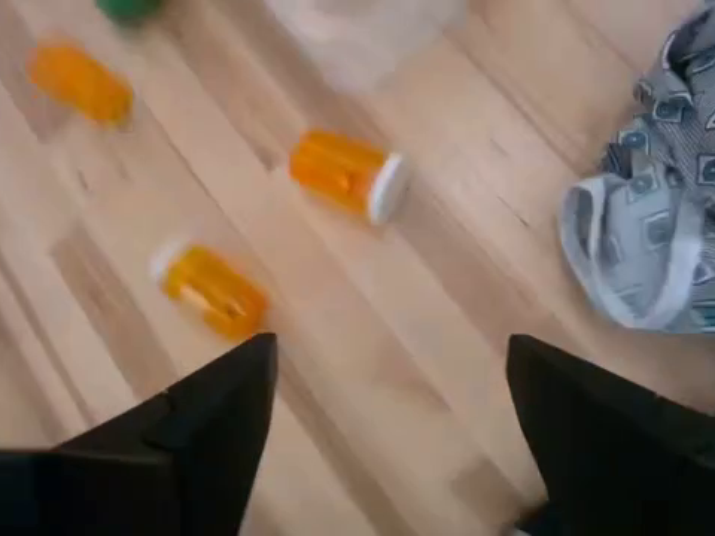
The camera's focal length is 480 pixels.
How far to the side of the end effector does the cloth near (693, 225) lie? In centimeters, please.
Close to 16.6 cm right.
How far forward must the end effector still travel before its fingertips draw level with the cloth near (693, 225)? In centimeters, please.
Around 14.2 cm to go.
